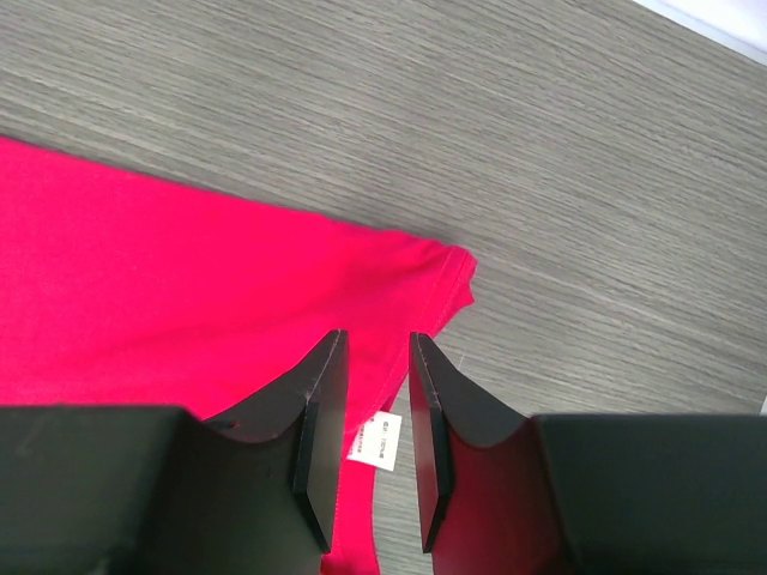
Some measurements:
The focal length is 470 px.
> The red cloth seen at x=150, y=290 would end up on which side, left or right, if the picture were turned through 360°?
Left
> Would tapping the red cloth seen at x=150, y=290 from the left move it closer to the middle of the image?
Yes
